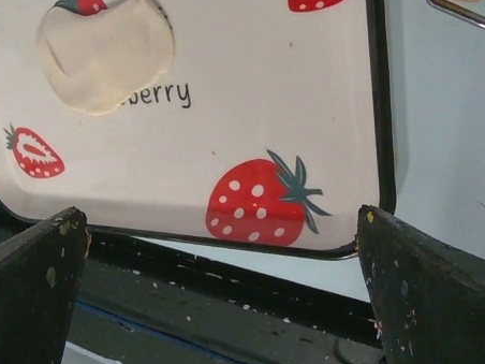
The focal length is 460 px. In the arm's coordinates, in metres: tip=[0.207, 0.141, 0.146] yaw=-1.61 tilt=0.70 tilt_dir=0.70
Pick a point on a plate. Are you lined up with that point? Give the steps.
Plate: at (236, 159)
Where the gripper would land if it went straight down: (338, 114)
Error right in the picture ≈ -0.064 m
Error up in the picture ≈ -0.039 m
Picture right, in the arm's axes = (cos(yaw), sin(yaw)) = (cos(-1.61), sin(-1.61)) = (-0.039, -0.999)
Picture up, in the arm's axes = (-sin(yaw), cos(yaw)) = (0.999, -0.039)
Move = error right * picture right + error up * picture up = -0.064 * (-0.039, -0.999) + (-0.039) * (0.999, -0.039) = (-0.036, 0.065) m
Target = tip + move = (0.207, 0.141) + (-0.036, 0.065) = (0.171, 0.206) m
Length of the move = sqrt((-0.036)^2 + 0.065^2) = 0.074 m
Lined up (within 0.02 m)? 0.074 >= 0.02, so no
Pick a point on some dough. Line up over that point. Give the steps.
Dough: at (106, 52)
Where the gripper would land if it went straight down: (338, 114)
Error right in the picture ≈ -0.157 m
Error up in the picture ≈ 0.024 m
Picture right, in the arm's axes = (cos(yaw), sin(yaw)) = (cos(-1.61), sin(-1.61)) = (-0.039, -0.999)
Picture up, in the arm's axes = (-sin(yaw), cos(yaw)) = (0.999, -0.039)
Move = error right * picture right + error up * picture up = -0.157 * (-0.039, -0.999) + 0.024 * (0.999, -0.039) = (0.030, 0.156) m
Target = tip + move = (0.207, 0.141) + (0.030, 0.156) = (0.237, 0.297) m
Length of the move = sqrt(0.030^2 + 0.156^2) = 0.159 m
Lined up before moving (within 0.02 m)? 0.159 >= 0.02, so no
